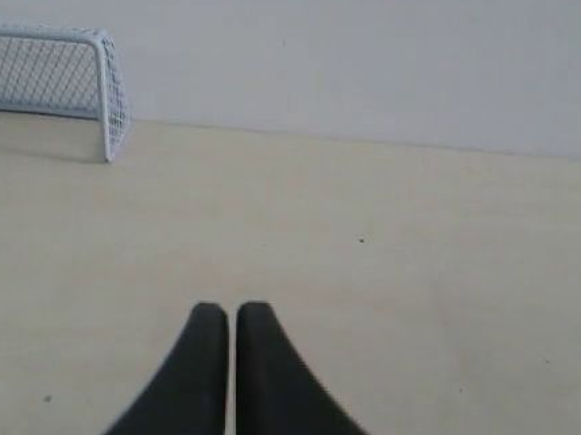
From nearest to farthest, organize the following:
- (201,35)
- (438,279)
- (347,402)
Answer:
(347,402) < (438,279) < (201,35)

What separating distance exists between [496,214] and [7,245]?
40.9 centimetres

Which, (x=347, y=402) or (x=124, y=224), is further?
(x=124, y=224)

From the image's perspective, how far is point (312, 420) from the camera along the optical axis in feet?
0.266

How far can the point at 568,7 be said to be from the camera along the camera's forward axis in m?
0.586

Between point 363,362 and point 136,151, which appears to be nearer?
point 363,362

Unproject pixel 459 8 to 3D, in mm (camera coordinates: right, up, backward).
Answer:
(149, 185, -592)

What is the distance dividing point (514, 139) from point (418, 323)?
0.915 ft

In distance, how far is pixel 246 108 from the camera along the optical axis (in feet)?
2.182

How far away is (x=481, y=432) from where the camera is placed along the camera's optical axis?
1.340 feet

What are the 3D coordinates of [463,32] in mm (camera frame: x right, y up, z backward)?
(155, 167, -606)

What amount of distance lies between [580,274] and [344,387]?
23.1 centimetres

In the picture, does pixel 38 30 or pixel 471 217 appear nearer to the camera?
pixel 38 30

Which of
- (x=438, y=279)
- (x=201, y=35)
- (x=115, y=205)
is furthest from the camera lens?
(x=201, y=35)

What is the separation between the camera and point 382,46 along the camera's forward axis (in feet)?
2.023

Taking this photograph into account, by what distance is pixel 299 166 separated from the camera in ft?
2.094

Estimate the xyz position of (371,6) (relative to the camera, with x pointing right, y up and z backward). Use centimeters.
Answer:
(7.3, 19.0, -59.3)

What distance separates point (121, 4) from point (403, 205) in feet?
1.047

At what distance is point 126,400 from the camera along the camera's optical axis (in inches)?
15.78

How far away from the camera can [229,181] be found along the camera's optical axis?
606mm

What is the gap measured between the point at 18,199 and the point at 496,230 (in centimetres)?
40.6

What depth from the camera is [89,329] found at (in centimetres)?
44.3

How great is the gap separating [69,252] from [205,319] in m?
0.426
